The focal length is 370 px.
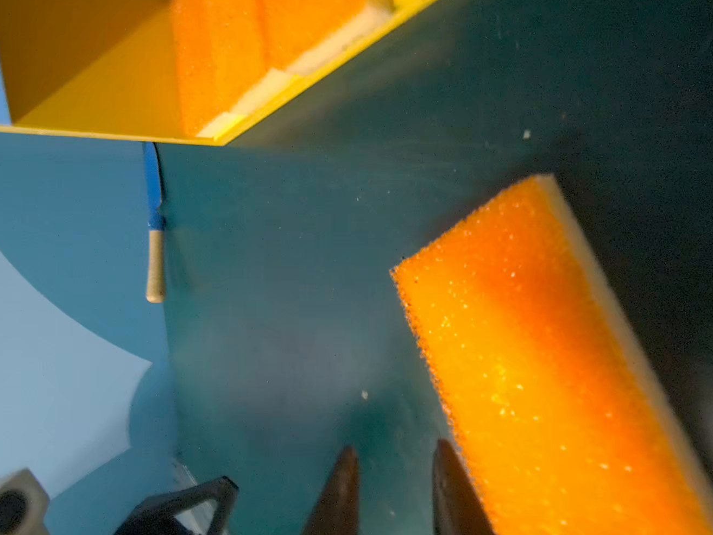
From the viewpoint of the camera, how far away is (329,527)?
69 mm

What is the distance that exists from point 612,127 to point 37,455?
78.3 centimetres

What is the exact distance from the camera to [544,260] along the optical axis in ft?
0.339

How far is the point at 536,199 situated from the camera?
0.338ft

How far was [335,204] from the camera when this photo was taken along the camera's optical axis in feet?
0.716

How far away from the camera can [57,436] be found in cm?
60.3

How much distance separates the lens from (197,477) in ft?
1.896

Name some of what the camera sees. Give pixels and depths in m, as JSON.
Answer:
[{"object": "sponge", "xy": [557, 394], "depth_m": 0.105}]

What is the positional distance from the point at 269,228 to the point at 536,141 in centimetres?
21.3

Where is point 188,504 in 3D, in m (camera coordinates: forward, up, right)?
(0.260, -0.147, -0.110)

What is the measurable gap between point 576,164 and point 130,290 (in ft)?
2.237

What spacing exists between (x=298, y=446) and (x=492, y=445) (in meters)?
0.210

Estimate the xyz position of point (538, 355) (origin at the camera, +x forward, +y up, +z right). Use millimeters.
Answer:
(108, -25, 56)

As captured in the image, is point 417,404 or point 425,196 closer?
point 425,196

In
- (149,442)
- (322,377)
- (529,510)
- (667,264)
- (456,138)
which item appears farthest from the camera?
(149,442)

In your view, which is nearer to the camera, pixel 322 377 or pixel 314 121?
pixel 314 121

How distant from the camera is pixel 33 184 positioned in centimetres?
55.2

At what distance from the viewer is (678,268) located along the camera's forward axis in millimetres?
95
